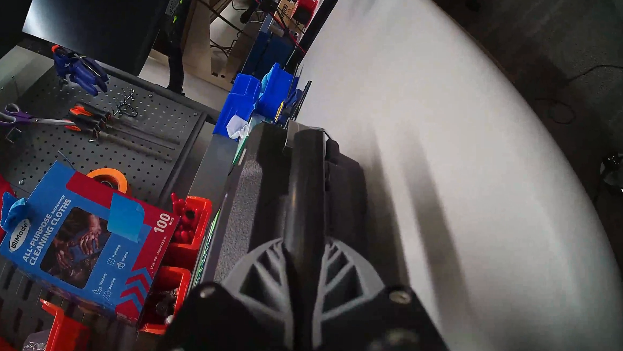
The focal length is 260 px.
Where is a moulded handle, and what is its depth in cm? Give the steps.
Position in the image: (303, 193)
Endpoints: (284, 220), (325, 220)
Size in the image = 325 - 284 = 41 px
Actual size ≈ 2.0 cm
Depth = focal length * actual size / size in the image = 260 * 2.0 / 41 = 12.7 cm
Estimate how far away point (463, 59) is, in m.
0.184
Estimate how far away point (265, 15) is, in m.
1.175
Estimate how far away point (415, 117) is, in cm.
21.4
